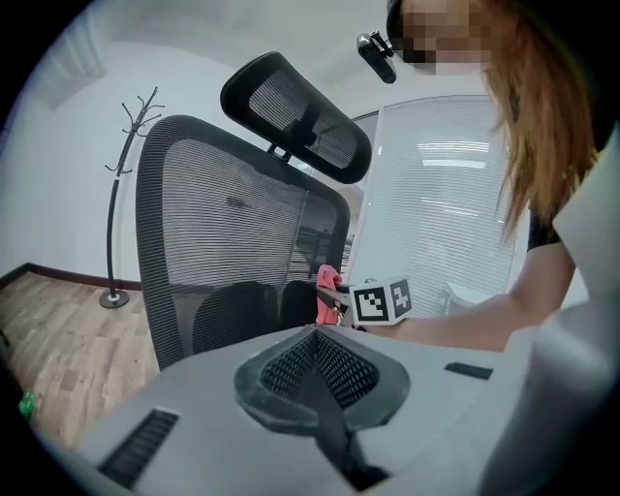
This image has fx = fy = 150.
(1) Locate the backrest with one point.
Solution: (x=233, y=252)
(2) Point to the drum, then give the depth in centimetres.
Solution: No drum in view, so I can't say.
